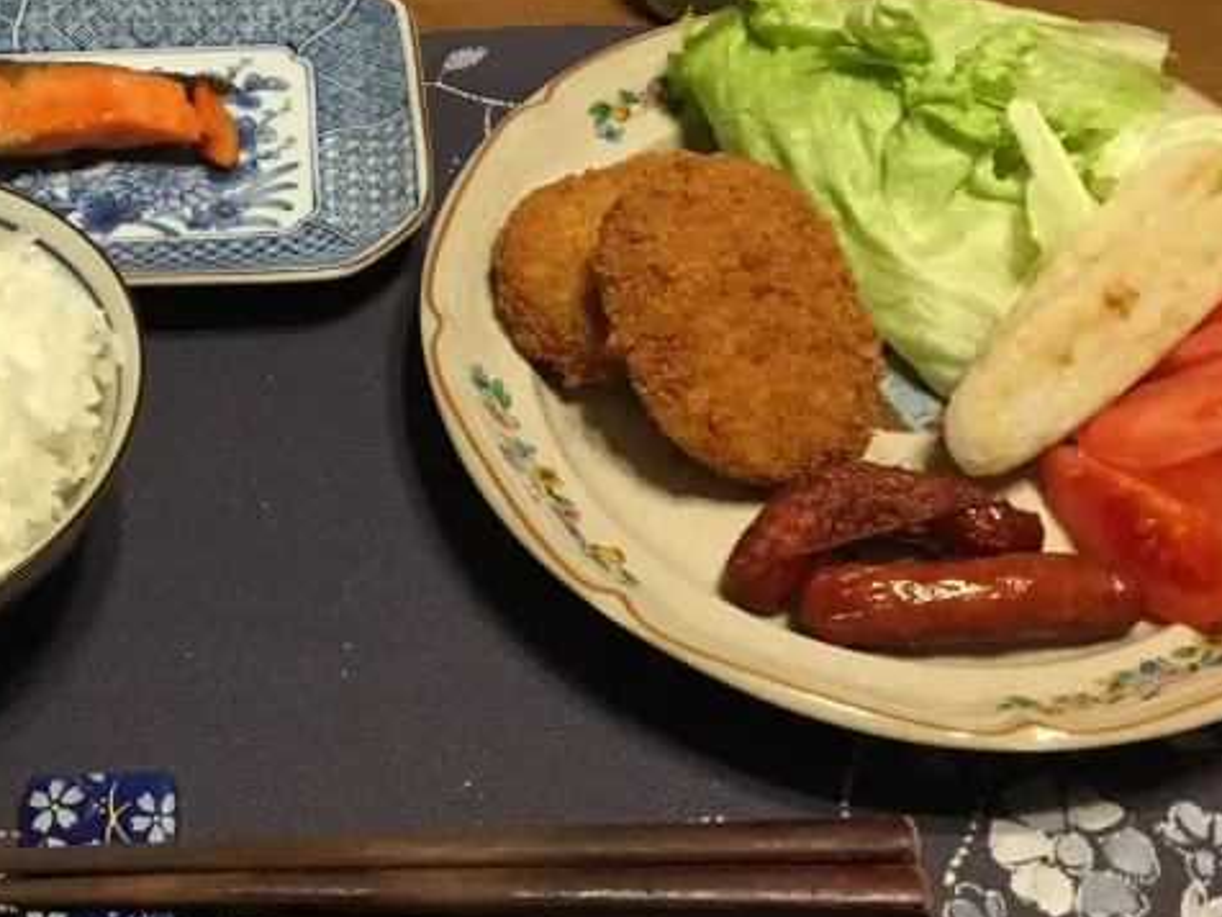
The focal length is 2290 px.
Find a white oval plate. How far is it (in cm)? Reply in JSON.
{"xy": [697, 517], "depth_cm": 54.3}
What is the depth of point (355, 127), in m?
0.638
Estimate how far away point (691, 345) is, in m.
0.543
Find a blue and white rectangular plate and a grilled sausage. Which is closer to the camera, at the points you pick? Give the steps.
Blue and white rectangular plate: pixel (124, 14), depth ≈ 67.7 cm
Grilled sausage: pixel (969, 604), depth ≈ 49.6 cm
Comparison: 49.6 < 67.7
Closer: grilled sausage
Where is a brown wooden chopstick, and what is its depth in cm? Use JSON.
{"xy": [499, 897], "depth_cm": 46.9}
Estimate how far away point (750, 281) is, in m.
0.555
